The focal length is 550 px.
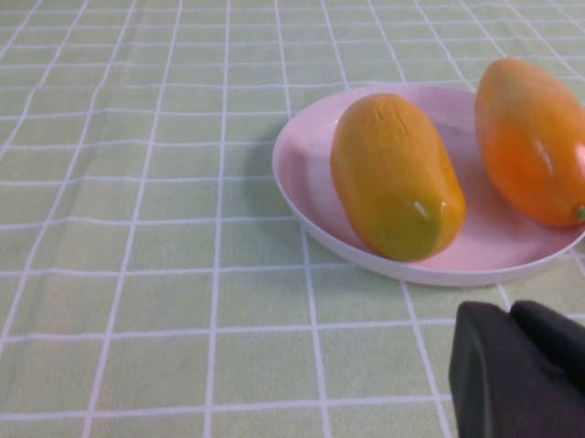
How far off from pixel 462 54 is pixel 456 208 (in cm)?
26.2

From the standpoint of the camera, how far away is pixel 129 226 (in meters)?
0.307

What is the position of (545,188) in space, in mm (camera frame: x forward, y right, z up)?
(277, 126, 21)

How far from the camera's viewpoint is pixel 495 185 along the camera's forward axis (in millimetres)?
308

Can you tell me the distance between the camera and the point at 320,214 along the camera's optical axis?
0.314 m

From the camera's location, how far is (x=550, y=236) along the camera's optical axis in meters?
0.295

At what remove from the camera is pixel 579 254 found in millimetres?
294

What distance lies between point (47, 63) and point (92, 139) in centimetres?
12.4

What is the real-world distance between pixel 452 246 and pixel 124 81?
10.92 inches

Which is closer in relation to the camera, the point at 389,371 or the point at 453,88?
the point at 389,371

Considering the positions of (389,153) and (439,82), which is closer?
(389,153)

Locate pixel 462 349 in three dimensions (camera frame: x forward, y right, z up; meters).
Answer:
(0.102, 0.032, -0.022)

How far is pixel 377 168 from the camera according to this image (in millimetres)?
260

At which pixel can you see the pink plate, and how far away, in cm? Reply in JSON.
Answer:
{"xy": [306, 174], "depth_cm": 34.0}

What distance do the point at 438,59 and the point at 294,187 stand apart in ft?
0.688

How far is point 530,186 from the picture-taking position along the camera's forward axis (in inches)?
11.09

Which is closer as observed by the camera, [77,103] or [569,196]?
[569,196]

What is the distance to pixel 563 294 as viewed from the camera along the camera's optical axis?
0.274m
